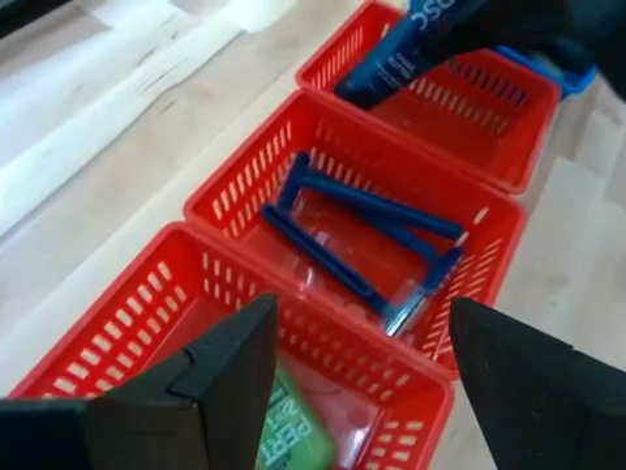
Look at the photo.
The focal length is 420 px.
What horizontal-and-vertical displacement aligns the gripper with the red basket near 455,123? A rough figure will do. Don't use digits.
right: nine centimetres; up: three centimetres

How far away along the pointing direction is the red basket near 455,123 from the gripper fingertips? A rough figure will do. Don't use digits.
twenty-five centimetres

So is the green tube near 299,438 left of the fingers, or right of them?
left

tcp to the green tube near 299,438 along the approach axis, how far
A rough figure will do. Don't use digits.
five centimetres

